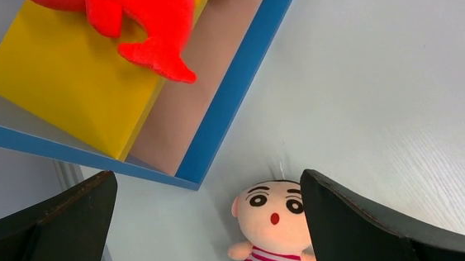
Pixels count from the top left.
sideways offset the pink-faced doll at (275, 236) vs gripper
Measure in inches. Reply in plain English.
For the fingers to line up with the pink-faced doll at (275, 236), the hand should shift 3.5 inches to the right.

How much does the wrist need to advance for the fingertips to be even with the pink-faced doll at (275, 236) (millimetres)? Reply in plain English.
The forward offset of the pink-faced doll at (275, 236) from the gripper's fingertips along the gripper's pointing direction is 88 millimetres.

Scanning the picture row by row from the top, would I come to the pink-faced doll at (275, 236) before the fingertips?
No.

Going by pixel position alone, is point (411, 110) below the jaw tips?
No.

